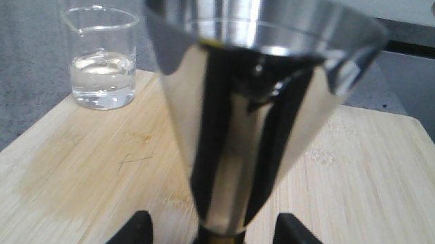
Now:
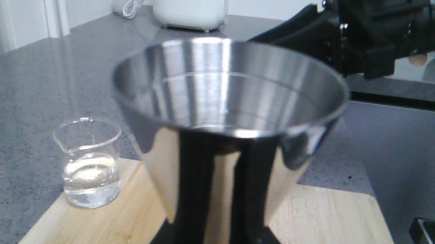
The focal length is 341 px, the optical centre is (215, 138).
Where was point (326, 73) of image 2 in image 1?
moved
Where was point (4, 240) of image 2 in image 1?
[3, 138]
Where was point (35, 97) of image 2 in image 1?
[36, 15]
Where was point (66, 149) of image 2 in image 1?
[75, 28]
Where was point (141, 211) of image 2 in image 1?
[159, 116]
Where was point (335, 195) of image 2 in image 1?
[375, 115]
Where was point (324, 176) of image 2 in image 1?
[357, 103]
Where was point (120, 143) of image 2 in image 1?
hidden
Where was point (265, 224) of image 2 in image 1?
on the gripper
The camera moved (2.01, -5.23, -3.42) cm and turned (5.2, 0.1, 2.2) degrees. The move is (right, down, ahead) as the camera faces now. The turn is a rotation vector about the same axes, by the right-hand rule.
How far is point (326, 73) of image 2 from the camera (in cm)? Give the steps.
In image 1: it moved, so can't triangulate
Depth ≈ 9.5 cm
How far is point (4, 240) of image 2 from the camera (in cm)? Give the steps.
In image 1: (3, 138)
Lens distortion: small
Corrected for the turn = (3, 138) rotated by (-5.2, -0.1, -2.2) degrees = (2, 177)
Parallax in y = 177 - 240 = -63 px
Pixels from centre = 177 - 138 = 39 px
Depth = (focal length · move down - pixels from centre · move ahead) / parallax = (341 · (-5.23) - 39 · (-3.42)) / (-63) = (-1783.43 - (-133.38)) / (-63) = -1650.05 / (-63) = 26.2 cm
